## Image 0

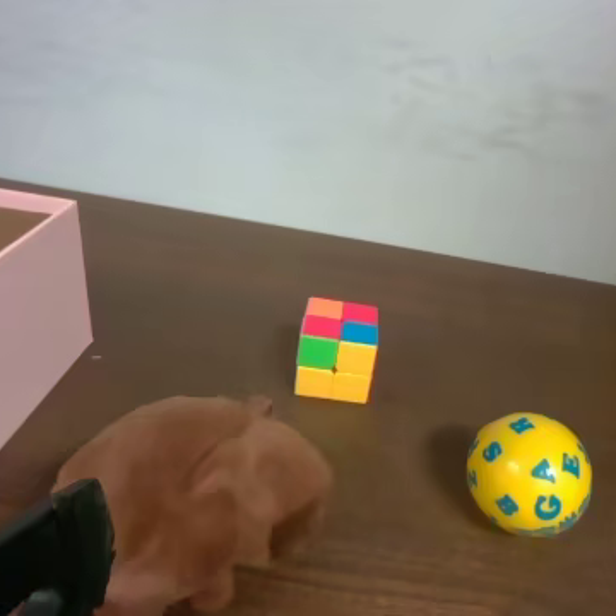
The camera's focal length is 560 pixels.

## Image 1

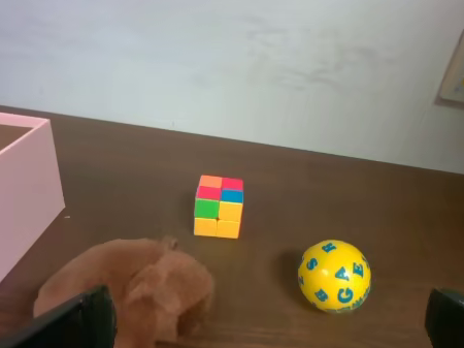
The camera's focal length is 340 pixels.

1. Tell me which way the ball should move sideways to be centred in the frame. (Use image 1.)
left
